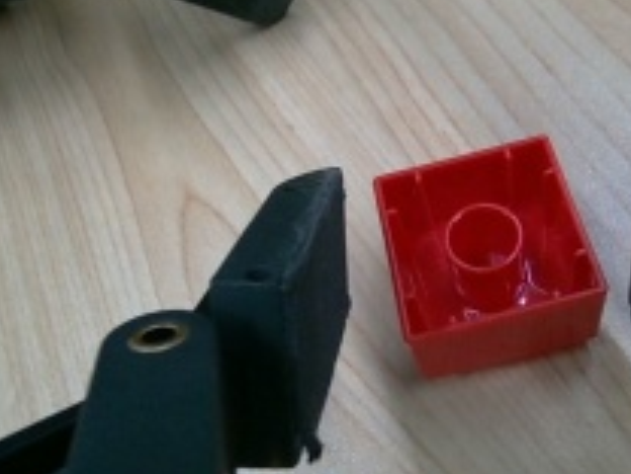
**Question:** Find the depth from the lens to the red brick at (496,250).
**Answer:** Approx. 4.5 in

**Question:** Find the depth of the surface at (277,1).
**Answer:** Approx. 6.6 in

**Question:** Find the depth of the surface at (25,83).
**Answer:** Approx. 7.6 in

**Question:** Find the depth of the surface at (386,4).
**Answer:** Approx. 6.7 in

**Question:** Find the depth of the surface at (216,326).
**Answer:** Approx. 2.9 in

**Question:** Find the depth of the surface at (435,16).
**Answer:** Approx. 6.4 in

